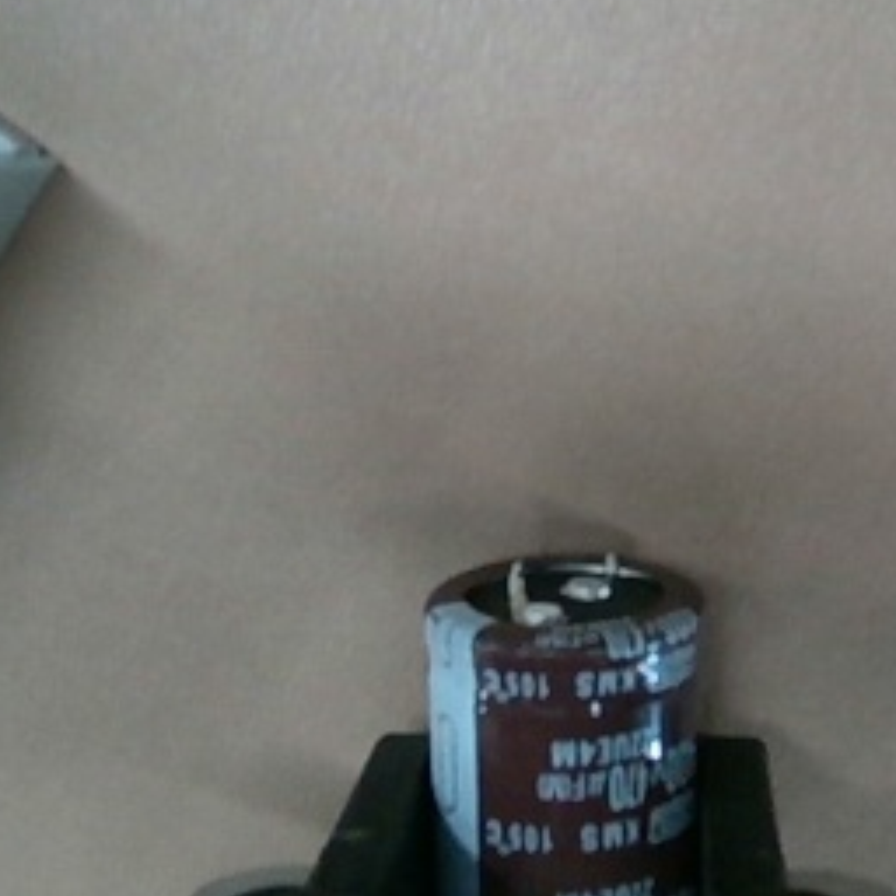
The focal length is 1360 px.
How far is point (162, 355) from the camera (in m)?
0.162
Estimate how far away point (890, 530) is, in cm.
16.0
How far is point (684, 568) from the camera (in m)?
0.162
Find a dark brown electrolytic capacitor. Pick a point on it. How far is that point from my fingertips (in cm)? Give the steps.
Where the fingertips would meet: pixel (566, 863), depth ≈ 16.4 cm
Dark brown electrolytic capacitor: pixel (561, 705), depth ≈ 13.3 cm
Ahead = object depth - fingertip depth = 13.3 - 16.4 = -3.1 cm
Right of the fingertips ≈ 0.2 cm
Down from the fingertips ≈ -2.7 cm
Total distance = √(ahead² + right² + down²) = √((-3.1)² + 0.2² + (-2.7)²) = 4.1 cm
